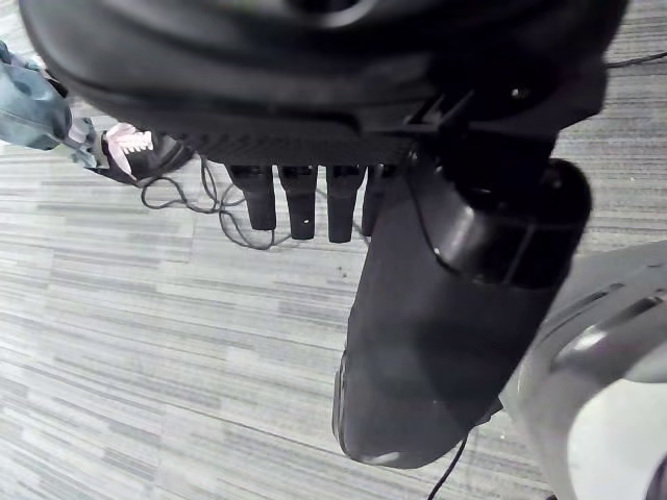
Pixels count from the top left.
The additional distance from the camera to the spot at pixel 147,346, beyond the spot at pixel 316,402, is 138 millimeters.
Relative to the camera, the spot at pixel 180,432 sits at a depth of 725 millimeters.
The camera's distance to the spot at pixel 124,279 comes out to 804 millimeters.
The distance from the camera to the spot at pixel 567,348 is 70 millimeters.
Of the spot at pixel 611,122 and the spot at pixel 107,264, the camera is closer to the spot at pixel 611,122.
The straight-line distance between the spot at pixel 180,432 and the spot at pixel 316,402 is 352 millimeters.
